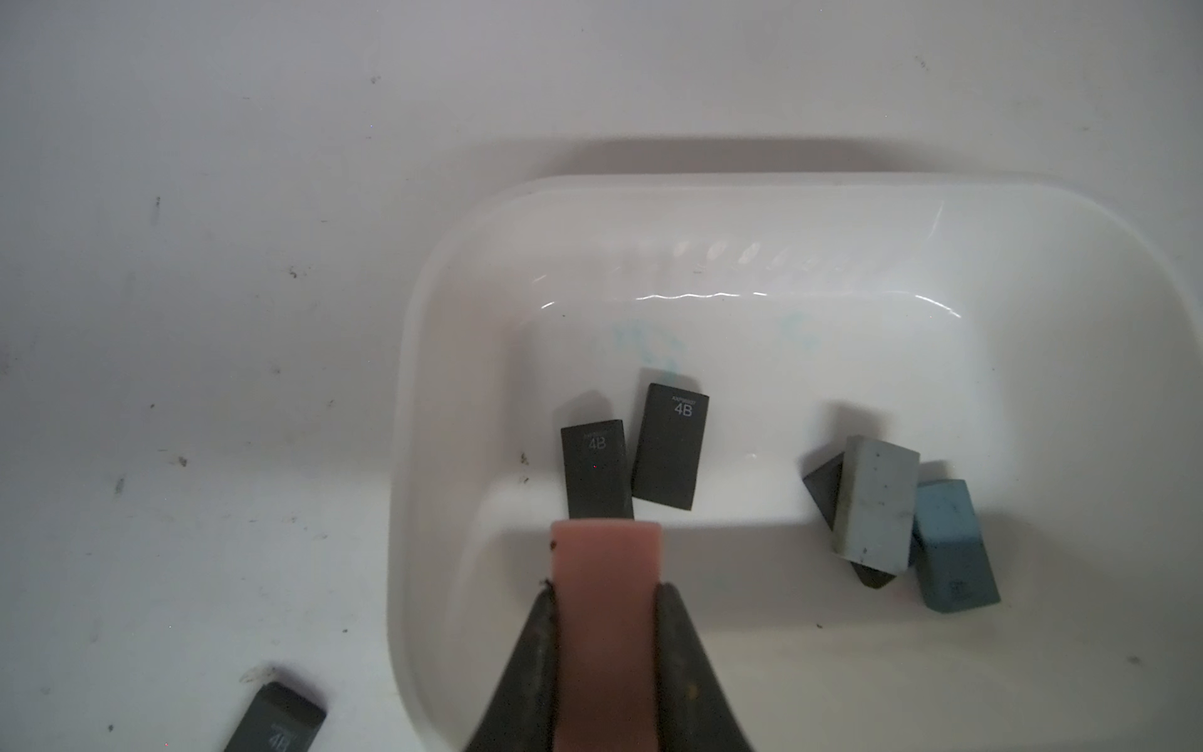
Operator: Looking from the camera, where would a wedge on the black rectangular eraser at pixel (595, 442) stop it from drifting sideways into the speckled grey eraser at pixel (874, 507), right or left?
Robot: right
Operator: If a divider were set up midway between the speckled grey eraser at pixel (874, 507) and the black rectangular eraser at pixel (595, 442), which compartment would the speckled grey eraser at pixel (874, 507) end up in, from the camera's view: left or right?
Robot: right
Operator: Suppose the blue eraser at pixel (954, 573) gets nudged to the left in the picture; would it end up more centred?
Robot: yes
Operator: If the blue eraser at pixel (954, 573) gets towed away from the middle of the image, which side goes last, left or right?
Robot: left
